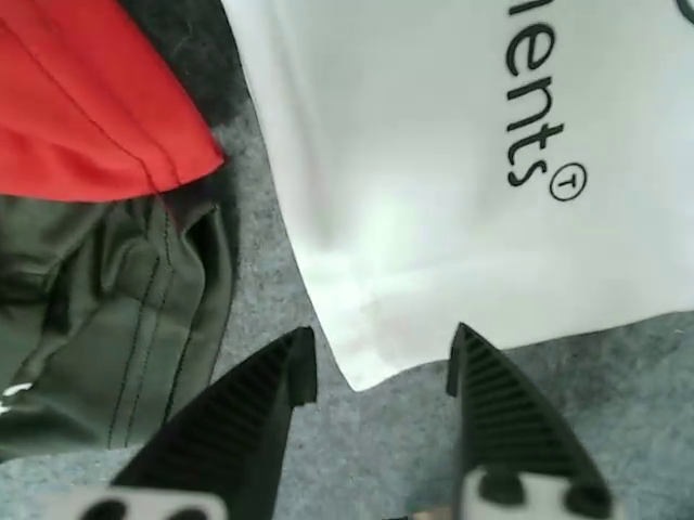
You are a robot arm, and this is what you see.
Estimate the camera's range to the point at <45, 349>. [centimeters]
16.0
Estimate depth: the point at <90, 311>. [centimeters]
16.0
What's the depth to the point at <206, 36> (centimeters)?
13.2
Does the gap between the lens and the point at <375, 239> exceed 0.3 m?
No.
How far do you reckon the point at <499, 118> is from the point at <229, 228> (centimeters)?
9.1
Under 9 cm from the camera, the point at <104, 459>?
No.
